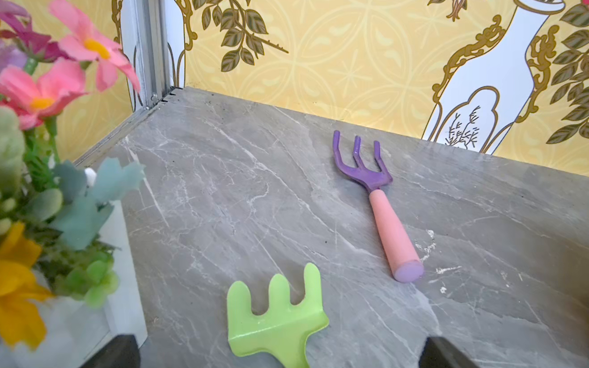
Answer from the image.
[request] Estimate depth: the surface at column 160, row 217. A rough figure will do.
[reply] It's 0.27m away.
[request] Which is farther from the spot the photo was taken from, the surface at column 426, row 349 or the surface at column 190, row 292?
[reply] The surface at column 190, row 292 is farther.
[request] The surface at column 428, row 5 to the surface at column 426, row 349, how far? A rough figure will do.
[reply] Around 0.46m, point to point.
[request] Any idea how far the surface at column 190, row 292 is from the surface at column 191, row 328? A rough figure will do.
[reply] It's about 0.03m.
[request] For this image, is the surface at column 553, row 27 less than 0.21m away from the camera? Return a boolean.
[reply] False
